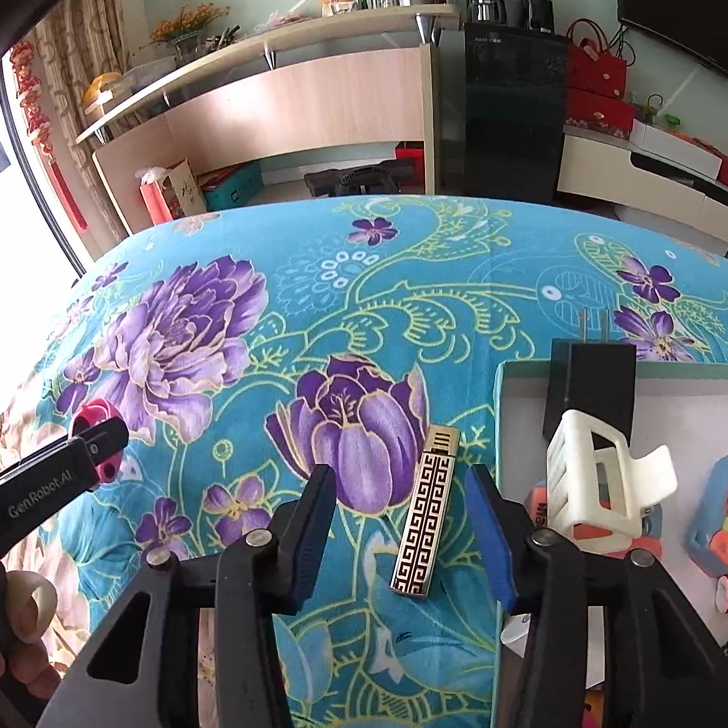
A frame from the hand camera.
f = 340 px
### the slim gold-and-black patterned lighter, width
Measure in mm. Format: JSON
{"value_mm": 15}

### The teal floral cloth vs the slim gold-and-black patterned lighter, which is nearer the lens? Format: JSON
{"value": "slim gold-and-black patterned lighter"}

